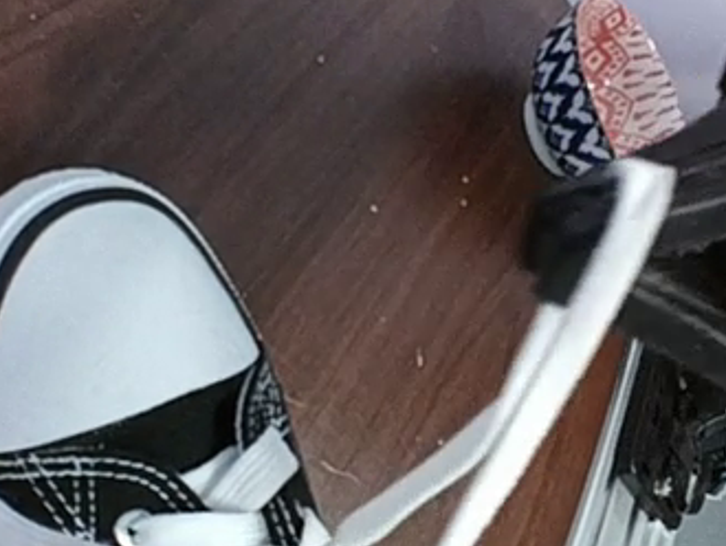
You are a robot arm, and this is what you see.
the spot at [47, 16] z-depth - 195 millimetres
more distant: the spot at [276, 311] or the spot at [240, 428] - the spot at [276, 311]
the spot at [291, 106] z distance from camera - 256 millimetres
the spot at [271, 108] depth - 249 millimetres
